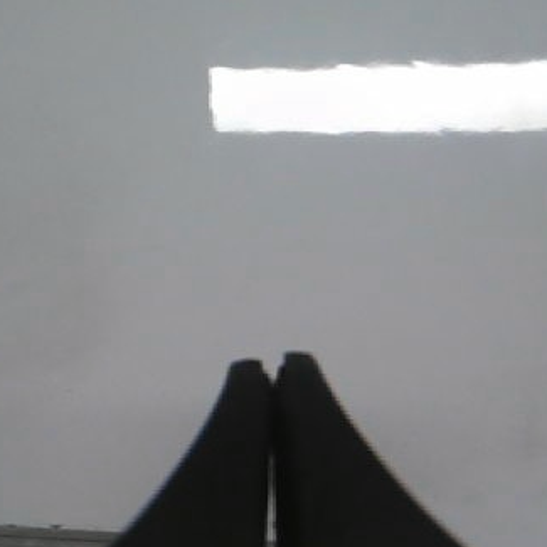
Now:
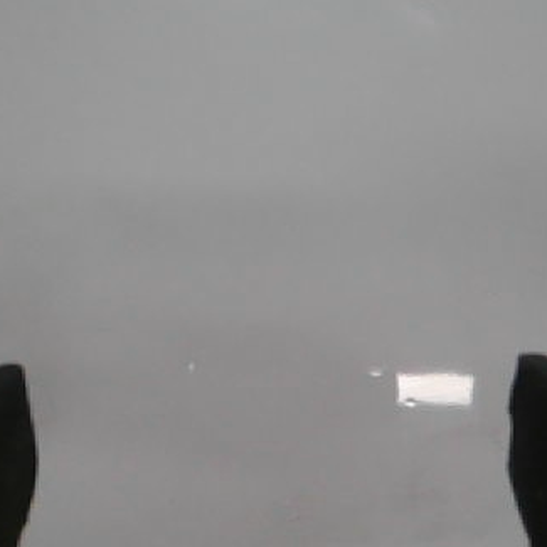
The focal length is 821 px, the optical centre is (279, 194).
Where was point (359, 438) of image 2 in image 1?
[466, 371]
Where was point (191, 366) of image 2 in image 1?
[262, 284]
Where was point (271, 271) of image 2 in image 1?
[357, 181]
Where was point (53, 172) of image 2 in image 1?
[119, 82]
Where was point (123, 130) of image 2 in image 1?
[196, 39]
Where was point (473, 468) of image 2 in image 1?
out of view
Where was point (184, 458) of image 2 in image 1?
hidden
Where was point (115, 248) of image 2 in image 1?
[181, 157]
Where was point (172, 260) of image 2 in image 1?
[244, 169]
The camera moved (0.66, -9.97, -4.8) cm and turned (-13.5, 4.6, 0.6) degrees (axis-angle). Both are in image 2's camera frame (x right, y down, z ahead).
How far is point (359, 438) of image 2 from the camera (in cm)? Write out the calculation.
In image 1: (466, 371)
Lens distortion: small
Corrected for the turn = (466, 371) rotated by (13.5, -4.6, -0.6) degrees = (395, 172)
Disparity in y = 172 - 438 = -266 px
Pixels from centre = 172 - 194 = -22 px
Depth = (focal length * move down - pixels from centre * move ahead) / disparity = (821 * (-9.97) - (-22) * (-4.8)) / (-266) = (-8185.37 - 105.6) / (-266) = -8290.97 / (-266) = 31.2 cm
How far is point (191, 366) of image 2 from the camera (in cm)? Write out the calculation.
In image 1: (262, 284)
Lens distortion: small
Corrected for the turn = (262, 284) rotated by (13.5, -4.6, -0.6) degrees = (195, 90)
Disparity in y = 90 - 366 = -276 px
Pixels from centre = 90 - 194 = -104 px
Depth = (focal length * move down - pixels from centre * move ahead) / disparity = (821 * (-9.97) - (-104) * (-4.8)) / (-276) = (-8185.37 - 499.2) / (-276) = -8684.57 / (-276) = 31.5 cm
